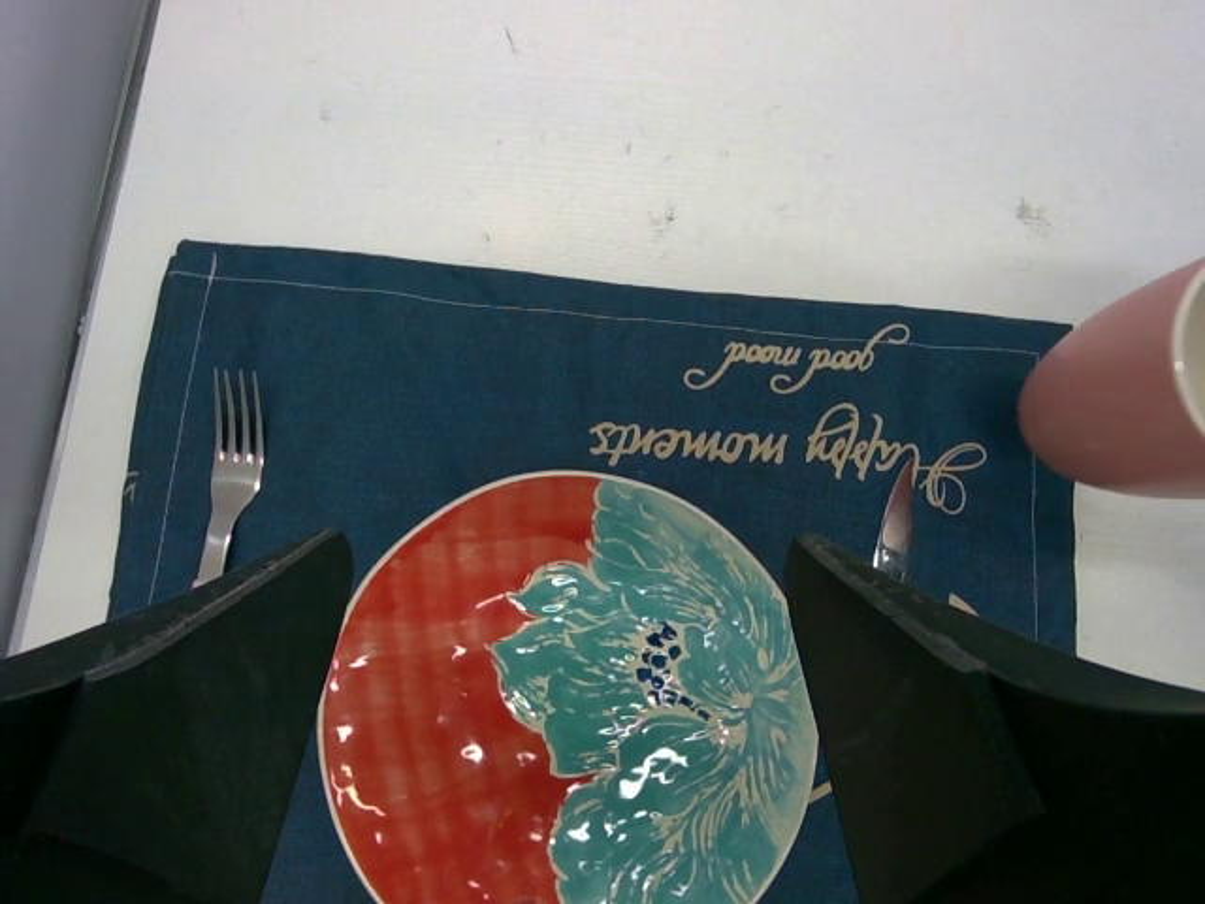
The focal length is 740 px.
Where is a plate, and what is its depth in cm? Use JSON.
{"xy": [567, 710], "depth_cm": 33.0}
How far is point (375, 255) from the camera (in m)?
0.374
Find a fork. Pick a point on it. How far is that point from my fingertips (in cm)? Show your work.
Where the fingertips would meet: pixel (567, 548), depth ≈ 14.9 cm
Fork: pixel (236, 447), depth ≈ 35.5 cm
Ahead = object depth − fingertip depth = 35.5 − 14.9 = 20.6 cm
Right of the fingertips ≈ -16.8 cm
Down from the fingertips ≈ -2.5 cm
Total distance = √(ahead² + right² + down²) = √(20.6² + (-16.8)² + (-2.5)²) = 26.7 cm
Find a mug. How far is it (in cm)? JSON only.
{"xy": [1111, 409], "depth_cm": 25.8}
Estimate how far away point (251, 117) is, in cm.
38.6
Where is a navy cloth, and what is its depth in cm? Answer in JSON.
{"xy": [420, 385], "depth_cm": 36.2}
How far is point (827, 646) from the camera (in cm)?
12.3
